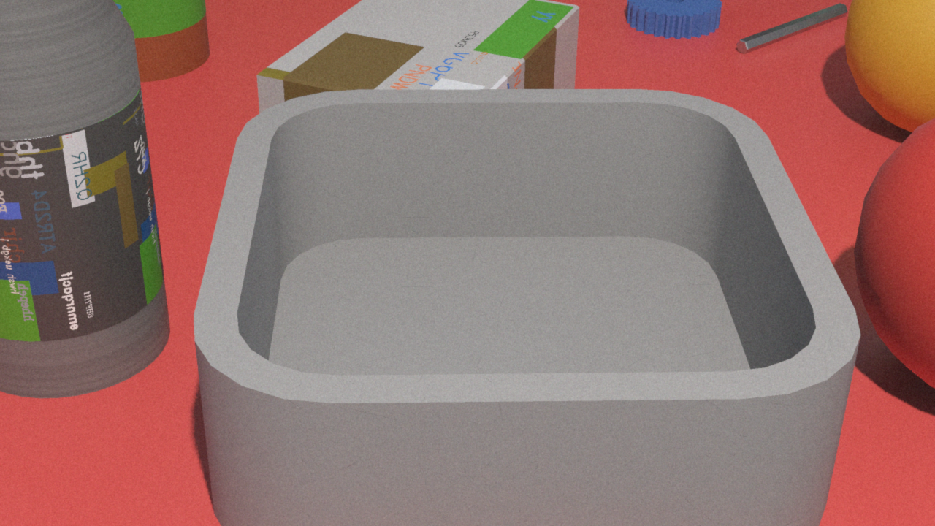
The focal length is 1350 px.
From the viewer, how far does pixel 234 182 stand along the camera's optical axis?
0.289m

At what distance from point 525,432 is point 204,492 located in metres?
0.074

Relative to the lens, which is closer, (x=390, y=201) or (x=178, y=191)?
(x=390, y=201)

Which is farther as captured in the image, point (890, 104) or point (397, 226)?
point (890, 104)

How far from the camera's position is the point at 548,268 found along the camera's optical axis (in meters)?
0.333

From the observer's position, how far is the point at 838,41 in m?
0.468

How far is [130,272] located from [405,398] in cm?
8.9

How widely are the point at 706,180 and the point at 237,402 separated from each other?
14.4 cm

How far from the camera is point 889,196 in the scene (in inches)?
10.88

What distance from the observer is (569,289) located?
0.324 metres

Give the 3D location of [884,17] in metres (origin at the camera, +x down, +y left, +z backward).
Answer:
(-0.069, -0.117, -0.378)

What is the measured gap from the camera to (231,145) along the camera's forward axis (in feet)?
1.291

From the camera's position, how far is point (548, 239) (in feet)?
1.129

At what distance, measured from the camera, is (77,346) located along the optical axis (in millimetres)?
285

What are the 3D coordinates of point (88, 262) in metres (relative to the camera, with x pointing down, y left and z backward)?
(0.000, 0.078, -0.277)

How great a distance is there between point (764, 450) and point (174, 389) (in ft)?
0.426

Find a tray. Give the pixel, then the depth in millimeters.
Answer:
(518, 286), 325 millimeters

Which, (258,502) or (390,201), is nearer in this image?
(258,502)
